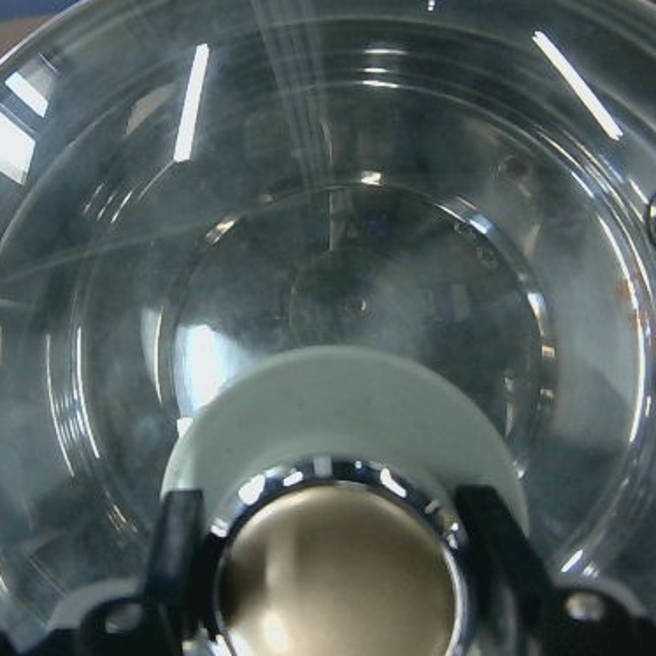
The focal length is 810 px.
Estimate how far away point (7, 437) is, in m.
0.237
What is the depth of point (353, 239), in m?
0.268
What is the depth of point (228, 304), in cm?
27.3
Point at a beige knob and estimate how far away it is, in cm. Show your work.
Pixel: (335, 572)
Edge pixels: (223, 570), (448, 570)
Apparent span = 448 - 223 = 225 px
Physical span ≈ 3.6 cm
Distance = focal length × physical span / apparent span = 810 × 3.6 / 225 = 13.0 cm
